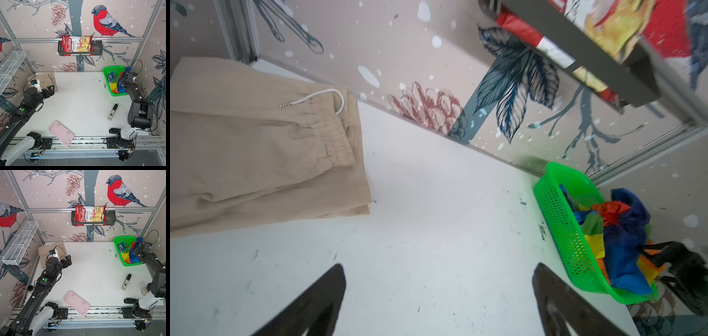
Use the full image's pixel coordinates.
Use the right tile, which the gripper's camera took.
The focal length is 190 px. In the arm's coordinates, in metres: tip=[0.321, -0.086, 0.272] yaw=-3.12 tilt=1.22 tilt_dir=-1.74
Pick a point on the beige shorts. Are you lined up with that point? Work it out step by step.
Beige shorts: at (257, 151)
Spot straight below the gripper: (351, 317)
Gap right in the image: about -0.193 m
Gap up in the image: about 0.180 m
Image right, in the arm's axes = (cos(yaw), sin(yaw)) = (cos(-3.12), sin(-3.12)) = (-1.000, -0.022)
Image up, in the arm's axes = (-sin(yaw), cos(yaw)) = (0.022, -1.000)
Move = gap right * image right + gap up * image up = -0.193 * (-1.000, -0.022) + 0.180 * (0.022, -1.000) = (0.197, -0.176) m
Goal = tip + move = (0.321, -0.086) + (0.197, -0.176) = (0.518, -0.262) m
Distance to move = sqrt(0.197^2 + (-0.176)^2) = 0.264 m
Lined up (within 0.02 m)? 0.264 >= 0.02, so no
